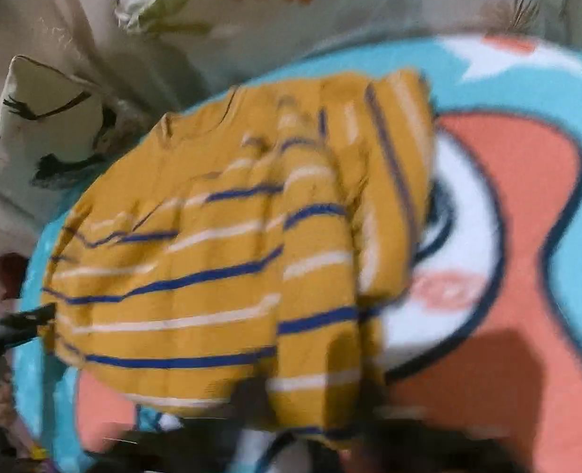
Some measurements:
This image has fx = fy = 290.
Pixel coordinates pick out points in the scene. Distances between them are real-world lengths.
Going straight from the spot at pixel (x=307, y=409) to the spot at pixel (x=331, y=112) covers 7.3 inches.
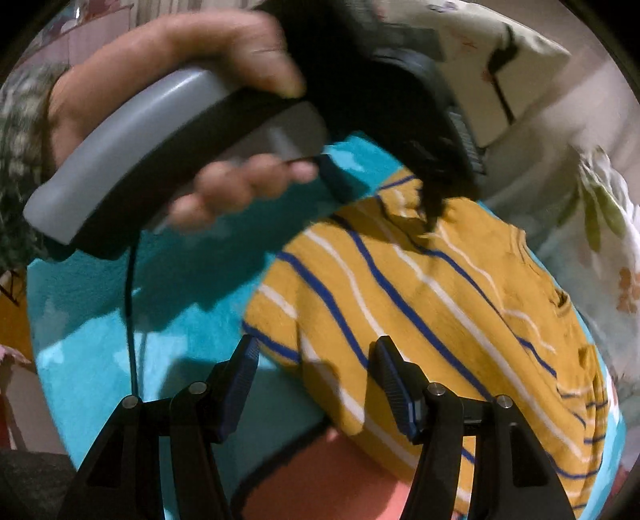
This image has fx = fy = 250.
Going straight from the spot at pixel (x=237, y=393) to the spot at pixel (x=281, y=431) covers 1.9 inches.
